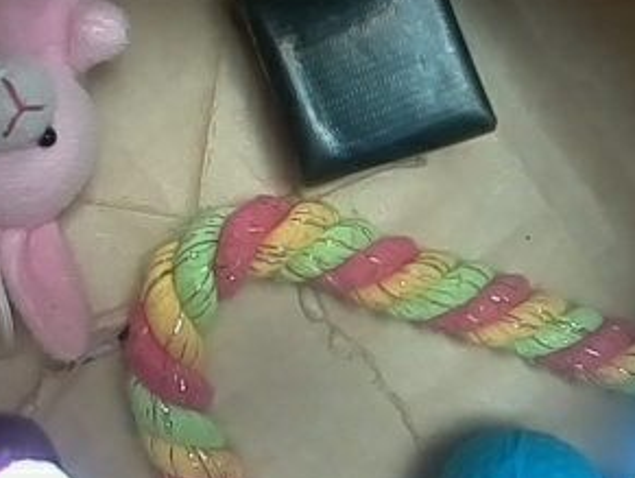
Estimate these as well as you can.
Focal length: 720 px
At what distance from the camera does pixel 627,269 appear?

186 millimetres

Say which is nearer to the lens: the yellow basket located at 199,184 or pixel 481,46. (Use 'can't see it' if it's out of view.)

can't see it

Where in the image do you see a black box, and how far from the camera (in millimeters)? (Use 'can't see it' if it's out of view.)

363,46, 149 millimetres

